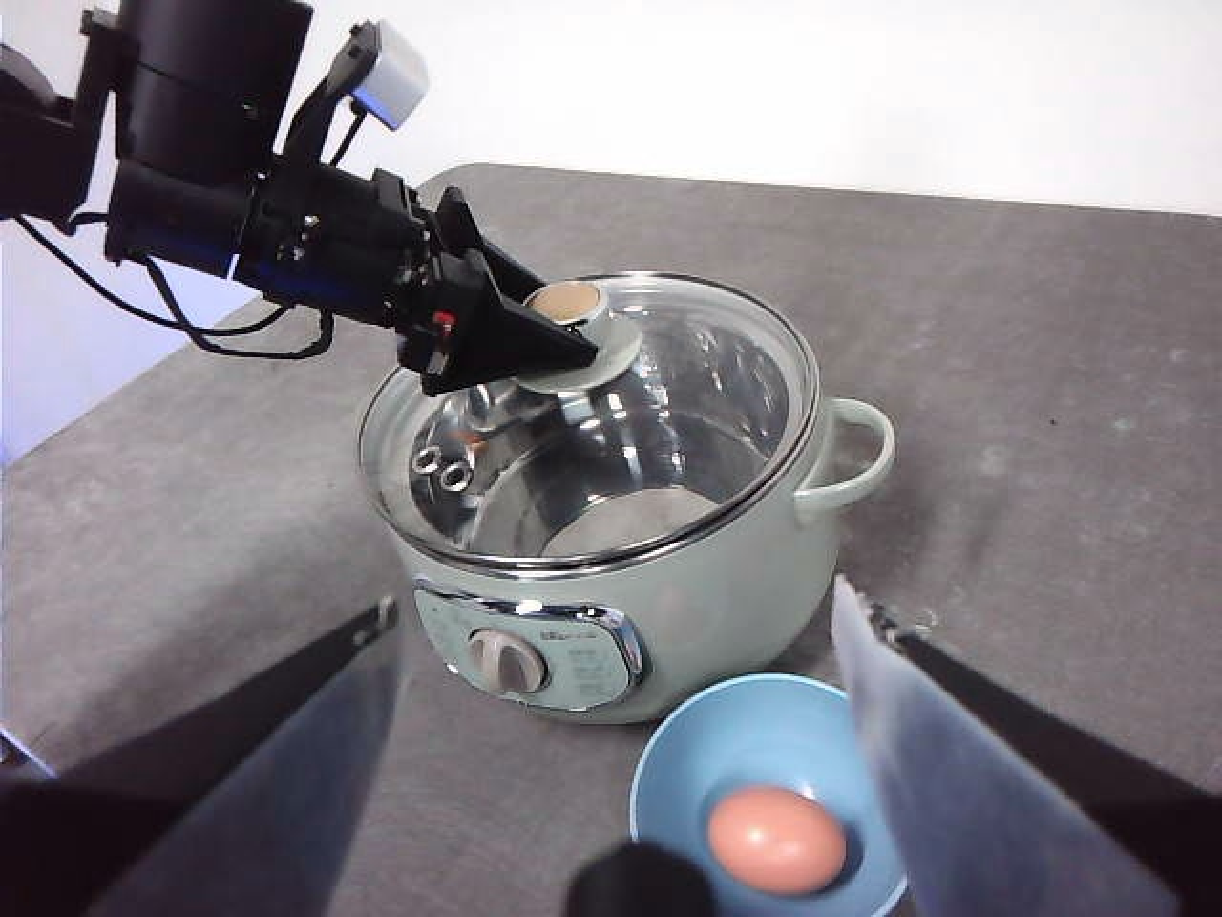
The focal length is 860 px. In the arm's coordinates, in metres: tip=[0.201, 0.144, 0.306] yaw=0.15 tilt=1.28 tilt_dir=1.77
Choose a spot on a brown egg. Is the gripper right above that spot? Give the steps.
Brown egg: at (774, 837)
Going straight down, the gripper lands: below the picture
Gap right in the picture ≈ 0.025 m
Gap up in the picture ≈ 0.096 m
Picture right, in the arm's axes = (cos(yaw), sin(yaw)) = (cos(0.15), sin(0.15)) = (0.989, 0.149)
Picture up, in the arm's axes = (-sin(yaw), cos(yaw)) = (-0.149, 0.989)
Move = gap right × picture right + gap up × picture up = 0.025 × (0.989, 0.149) + 0.096 × (-0.149, 0.989) = (0.010, 0.099) m
Target = tip + move = (0.201, 0.144) + (0.010, 0.099) = (0.211, 0.243) m
Length of the move = √(0.010² + 0.099²) = 0.100 m
Lined up (within 0.02 m)? 0.100 ≥ 0.02, so no
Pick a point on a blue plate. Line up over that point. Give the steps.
Blue plate: at (669, 784)
Going straight down, the gripper lands: below the picture
Gap right in the picture ≈ -0.019 m
Gap up in the picture ≈ 0.124 m
Picture right, in the arm's axes = (cos(yaw), sin(yaw)) = (cos(0.15), sin(0.15)) = (0.989, 0.149)
Picture up, in the arm's axes = (-sin(yaw), cos(yaw)) = (-0.149, 0.989)
Move = gap right × picture right + gap up × picture up = -0.019 × (0.989, 0.149) + 0.124 × (-0.149, 0.989) = (-0.037, 0.120) m
Target = tip + move = (0.201, 0.144) + (-0.037, 0.120) = (0.164, 0.264) m
Length of the move = √((-0.037)² + 0.120²) = 0.126 m
Lined up before the move (within 0.02 m)? 0.126 ≥ 0.02, so no
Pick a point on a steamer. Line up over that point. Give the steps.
Steamer: at (764, 554)
Going straight down, the gripper lands: below the picture
Gap right in the picture ≈ 0.037 m
Gap up in the picture ≈ 0.190 m
Picture right, in the arm's axes = (cos(yaw), sin(yaw)) = (cos(0.15), sin(0.15)) = (0.989, 0.149)
Picture up, in the arm's axes = (-sin(yaw), cos(yaw)) = (-0.149, 0.989)
Move = gap right × picture right + gap up × picture up = 0.037 × (0.989, 0.149) + 0.190 × (-0.149, 0.989) = (0.008, 0.193) m
Target = tip + move = (0.201, 0.144) + (0.008, 0.193) = (0.209, 0.337) m
Length of the move = √(0.008² + 0.193²) = 0.193 m
Lined up before the move (within 0.02 m)? 0.193 ≥ 0.02, so no
